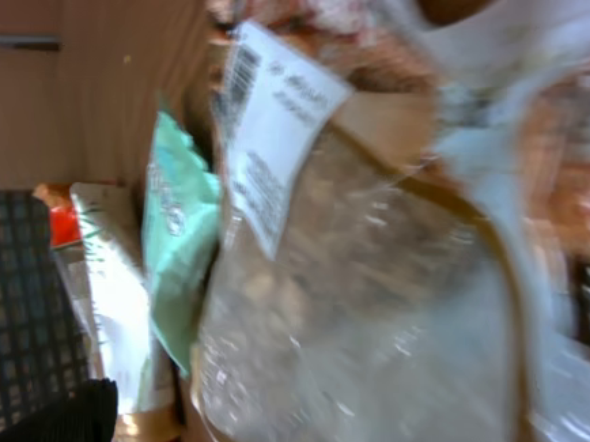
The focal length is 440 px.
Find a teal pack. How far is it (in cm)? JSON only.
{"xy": [182, 195], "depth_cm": 19.5}
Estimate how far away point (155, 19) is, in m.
0.261
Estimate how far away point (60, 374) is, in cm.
63.4
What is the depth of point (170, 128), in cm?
21.4
